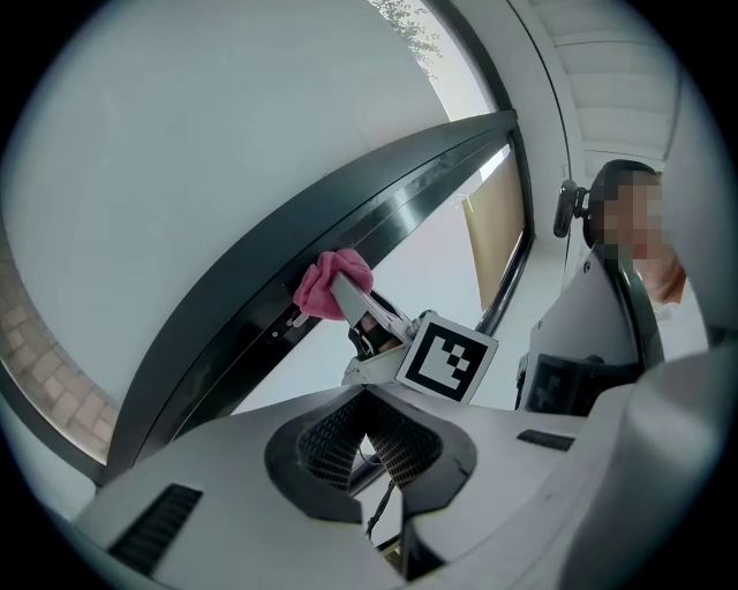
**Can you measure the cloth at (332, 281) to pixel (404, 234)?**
0.180 metres

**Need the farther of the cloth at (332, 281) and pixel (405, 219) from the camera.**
Pixel (405, 219)

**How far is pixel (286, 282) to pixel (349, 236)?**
0.118 metres

